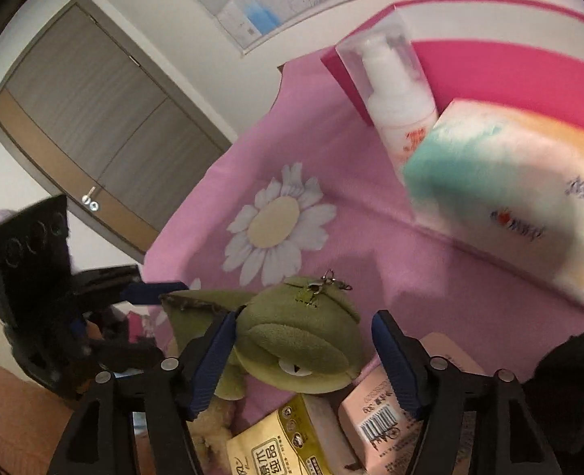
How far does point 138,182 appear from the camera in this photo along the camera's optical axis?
3.802 ft

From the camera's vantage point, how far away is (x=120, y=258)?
3.955 feet

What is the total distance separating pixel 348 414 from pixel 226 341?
0.064 m

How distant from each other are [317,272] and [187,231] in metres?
0.249

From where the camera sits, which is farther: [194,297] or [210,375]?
[194,297]

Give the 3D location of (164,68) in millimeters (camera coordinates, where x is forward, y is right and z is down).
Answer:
(1011, -715, -939)

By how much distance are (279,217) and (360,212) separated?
0.274 ft

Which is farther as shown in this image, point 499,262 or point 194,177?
point 194,177

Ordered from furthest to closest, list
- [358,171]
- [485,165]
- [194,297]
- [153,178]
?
[153,178], [358,171], [194,297], [485,165]

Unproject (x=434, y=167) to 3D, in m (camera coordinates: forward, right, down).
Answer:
(0.095, 0.063, -0.033)

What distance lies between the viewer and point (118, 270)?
180 mm

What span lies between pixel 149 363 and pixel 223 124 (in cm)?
144.9

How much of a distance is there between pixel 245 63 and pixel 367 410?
2.837 feet

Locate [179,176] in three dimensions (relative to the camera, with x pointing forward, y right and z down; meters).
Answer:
(1.283, -0.641, -0.348)

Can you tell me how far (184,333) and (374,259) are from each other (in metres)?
0.130

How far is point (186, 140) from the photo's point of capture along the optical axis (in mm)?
1246

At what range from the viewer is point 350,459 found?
0.081m

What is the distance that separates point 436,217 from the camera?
10.8 cm

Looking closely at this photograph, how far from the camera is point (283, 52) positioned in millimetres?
497

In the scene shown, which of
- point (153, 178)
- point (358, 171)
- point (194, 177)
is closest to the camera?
point (358, 171)

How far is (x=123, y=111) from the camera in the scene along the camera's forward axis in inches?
38.56

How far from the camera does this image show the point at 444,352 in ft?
0.296

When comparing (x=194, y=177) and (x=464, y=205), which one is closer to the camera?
(x=464, y=205)
